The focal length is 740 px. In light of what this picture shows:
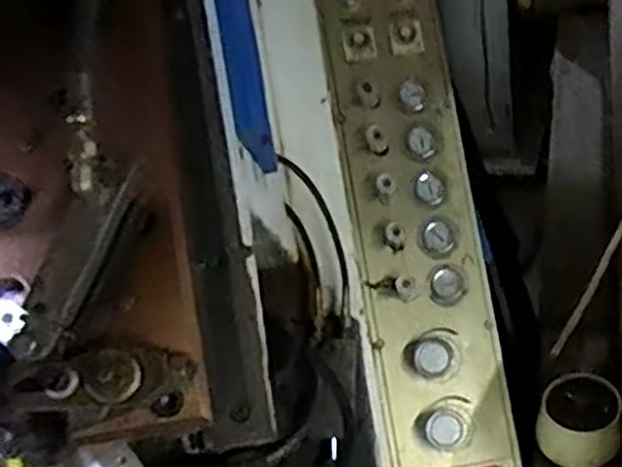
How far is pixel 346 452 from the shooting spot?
0.946 meters

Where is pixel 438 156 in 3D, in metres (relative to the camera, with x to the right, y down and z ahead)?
(0.183, -0.107, 1.070)

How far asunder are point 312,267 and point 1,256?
46.4 centimetres

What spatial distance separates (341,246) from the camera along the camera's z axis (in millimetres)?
1044

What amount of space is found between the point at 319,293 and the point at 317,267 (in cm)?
3.5

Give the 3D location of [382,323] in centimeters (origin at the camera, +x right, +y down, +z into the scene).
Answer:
(10.1, 12.6, 103.5)

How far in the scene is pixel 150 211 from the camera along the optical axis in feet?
2.031

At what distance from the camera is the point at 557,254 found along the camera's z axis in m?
1.493

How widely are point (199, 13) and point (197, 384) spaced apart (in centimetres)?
36.0

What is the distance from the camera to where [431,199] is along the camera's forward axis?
1.067m

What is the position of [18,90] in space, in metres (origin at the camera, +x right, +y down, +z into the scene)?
(-0.206, -0.098, 0.638)

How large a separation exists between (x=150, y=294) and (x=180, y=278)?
2.5 centimetres

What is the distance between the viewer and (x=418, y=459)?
39.00 inches

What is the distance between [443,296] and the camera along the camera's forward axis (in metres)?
1.030

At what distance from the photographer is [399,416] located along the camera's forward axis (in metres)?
0.996

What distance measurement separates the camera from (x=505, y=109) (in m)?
2.748

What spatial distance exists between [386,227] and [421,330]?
0.151m
